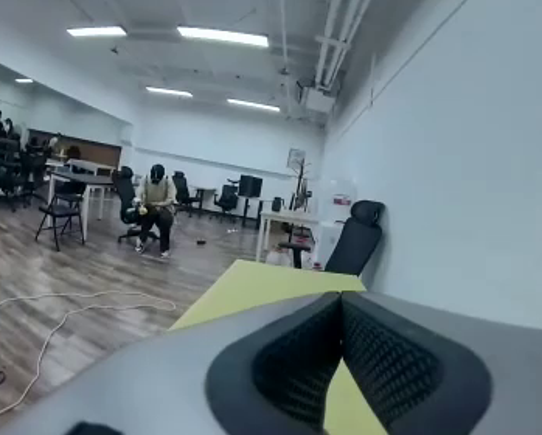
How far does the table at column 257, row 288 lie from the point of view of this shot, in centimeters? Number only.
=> 90.9
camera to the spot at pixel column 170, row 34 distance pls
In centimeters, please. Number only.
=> 352.1
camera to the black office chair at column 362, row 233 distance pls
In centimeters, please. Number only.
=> 146.3
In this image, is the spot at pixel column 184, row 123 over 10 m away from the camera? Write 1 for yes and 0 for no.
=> 0
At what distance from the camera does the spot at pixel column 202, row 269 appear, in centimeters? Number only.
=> 298.3
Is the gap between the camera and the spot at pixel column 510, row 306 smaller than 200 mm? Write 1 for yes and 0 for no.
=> 0
